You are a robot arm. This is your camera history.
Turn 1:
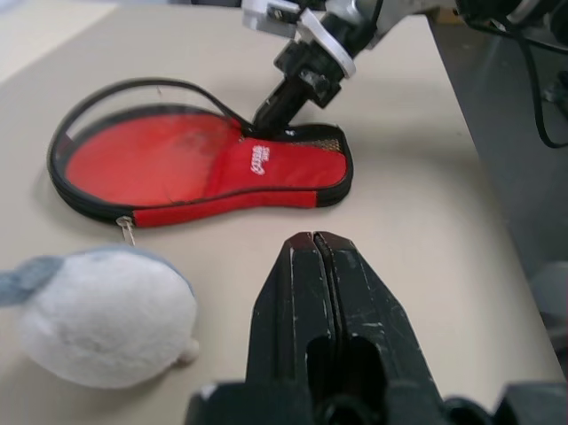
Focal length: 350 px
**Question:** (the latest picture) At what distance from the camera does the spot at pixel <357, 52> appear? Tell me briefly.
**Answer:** Roughly 31.6 centimeters from the viewpoint.

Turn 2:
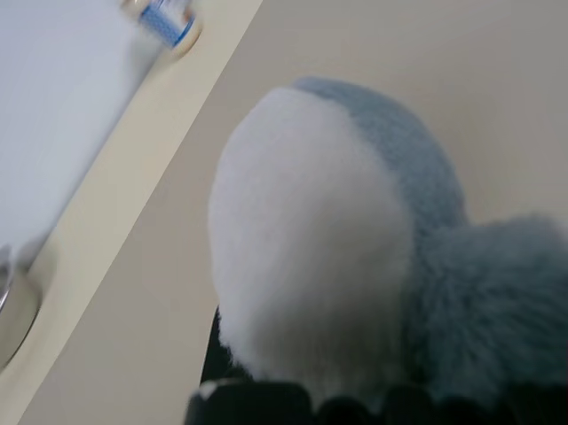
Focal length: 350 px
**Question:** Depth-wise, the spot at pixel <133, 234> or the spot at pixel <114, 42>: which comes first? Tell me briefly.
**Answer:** Closer: the spot at pixel <133, 234>

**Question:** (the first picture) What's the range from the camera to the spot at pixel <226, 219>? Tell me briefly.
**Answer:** About 29.2 centimeters.

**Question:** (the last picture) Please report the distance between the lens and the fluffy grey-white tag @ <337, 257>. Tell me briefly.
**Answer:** Estimated at 13.7 centimeters.

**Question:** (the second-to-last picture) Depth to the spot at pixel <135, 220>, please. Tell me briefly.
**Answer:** I'd say 27.6 centimeters.

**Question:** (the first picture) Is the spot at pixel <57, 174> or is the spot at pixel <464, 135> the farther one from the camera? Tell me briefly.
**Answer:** The spot at pixel <464, 135> lies farther out.

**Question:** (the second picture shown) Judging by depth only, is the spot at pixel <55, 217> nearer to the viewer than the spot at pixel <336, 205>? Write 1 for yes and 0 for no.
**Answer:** 0

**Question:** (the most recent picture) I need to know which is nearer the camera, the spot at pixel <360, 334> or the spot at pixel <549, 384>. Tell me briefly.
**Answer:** The spot at pixel <549, 384>.

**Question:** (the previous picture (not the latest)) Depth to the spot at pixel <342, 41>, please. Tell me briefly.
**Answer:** Close to 30.0 centimeters.

